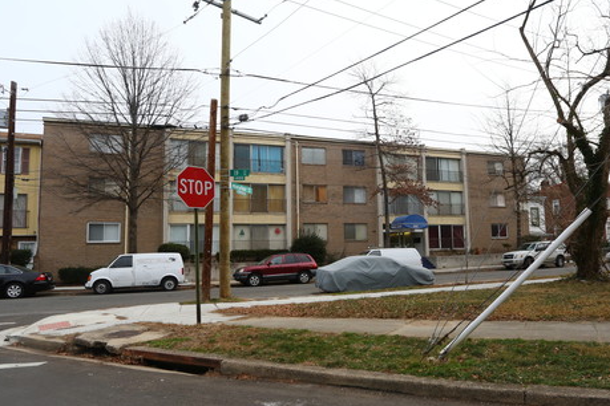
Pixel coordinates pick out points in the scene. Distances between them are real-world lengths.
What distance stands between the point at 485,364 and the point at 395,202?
3231 cm

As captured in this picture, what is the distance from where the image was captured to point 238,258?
30.9 m

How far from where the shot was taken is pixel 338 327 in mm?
8766

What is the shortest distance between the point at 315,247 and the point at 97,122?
14.8 metres

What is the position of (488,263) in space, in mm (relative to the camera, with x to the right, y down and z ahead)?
(13992, 4614, 35354)

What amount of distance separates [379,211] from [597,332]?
30048mm

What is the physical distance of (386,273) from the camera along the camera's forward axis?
59.2 ft

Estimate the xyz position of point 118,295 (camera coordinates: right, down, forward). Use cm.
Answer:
(-738, 371, 1955)

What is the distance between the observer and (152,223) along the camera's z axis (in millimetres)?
31048

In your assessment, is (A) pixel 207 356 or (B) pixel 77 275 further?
(B) pixel 77 275

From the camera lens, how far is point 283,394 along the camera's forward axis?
208 inches

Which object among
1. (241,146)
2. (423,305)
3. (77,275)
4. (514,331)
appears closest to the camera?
(514,331)

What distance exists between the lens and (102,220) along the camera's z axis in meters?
29.8

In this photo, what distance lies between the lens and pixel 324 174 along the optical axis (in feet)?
117

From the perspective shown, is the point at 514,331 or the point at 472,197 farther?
the point at 472,197

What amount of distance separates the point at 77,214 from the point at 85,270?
400cm

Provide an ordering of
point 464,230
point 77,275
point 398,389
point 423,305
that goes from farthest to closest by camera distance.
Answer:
point 464,230, point 77,275, point 423,305, point 398,389

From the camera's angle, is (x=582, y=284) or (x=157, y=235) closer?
(x=582, y=284)

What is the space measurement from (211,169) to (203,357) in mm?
7690

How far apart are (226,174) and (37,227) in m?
20.1

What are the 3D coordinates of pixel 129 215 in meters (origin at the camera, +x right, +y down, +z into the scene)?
(-9.68, 0.73, 27.34)

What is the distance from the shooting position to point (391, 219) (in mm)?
37203

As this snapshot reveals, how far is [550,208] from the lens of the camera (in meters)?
42.4
